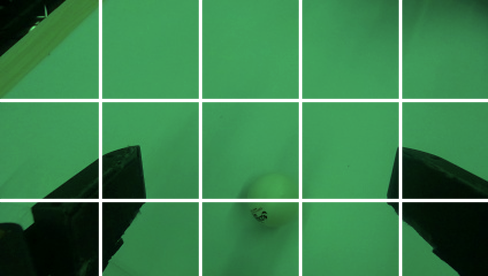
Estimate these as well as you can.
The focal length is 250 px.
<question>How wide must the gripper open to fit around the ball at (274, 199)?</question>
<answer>4.2cm</answer>
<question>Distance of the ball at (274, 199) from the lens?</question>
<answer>17.5cm</answer>
